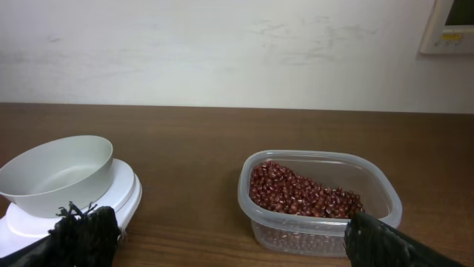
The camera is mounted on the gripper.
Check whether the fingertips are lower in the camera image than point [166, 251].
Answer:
No.
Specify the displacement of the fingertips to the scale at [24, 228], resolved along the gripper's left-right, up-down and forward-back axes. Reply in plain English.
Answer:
23.4 cm left, 13.5 cm down and 12.3 cm forward in the hand's frame.
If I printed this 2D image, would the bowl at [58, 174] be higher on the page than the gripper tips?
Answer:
Yes.
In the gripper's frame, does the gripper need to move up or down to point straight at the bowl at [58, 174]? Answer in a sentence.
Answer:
To aim directly at the bowl at [58, 174], the end effector must shift, in its own frame, down.
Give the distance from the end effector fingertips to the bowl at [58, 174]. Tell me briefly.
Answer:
Close to 33.9 cm.
